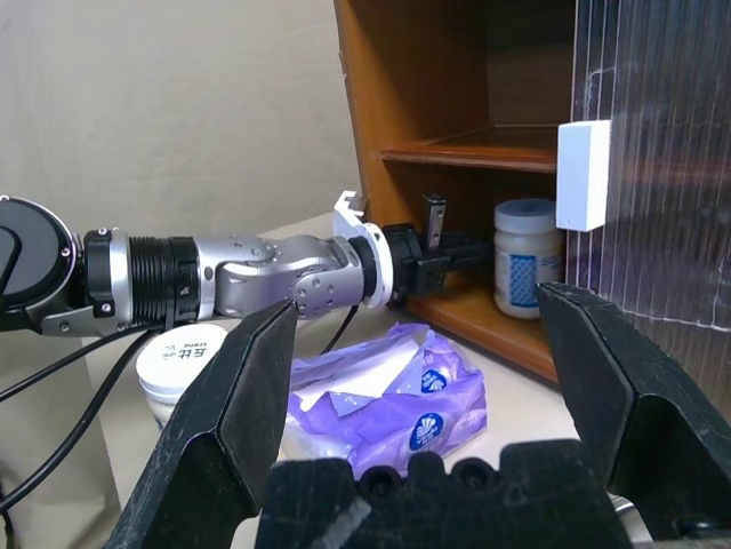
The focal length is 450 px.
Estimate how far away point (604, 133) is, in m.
0.237
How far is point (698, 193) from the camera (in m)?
0.221
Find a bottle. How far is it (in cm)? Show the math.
Location: (529, 240)
Endpoints: (528, 199), (528, 318)
Apparent size = 318 − 199 = 119 px
Actual size ≈ 9.7 cm
Depth = focal length × actual size / apparent size = 450 × 9.7 / 119 = 36.7 cm
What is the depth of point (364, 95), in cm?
40.5
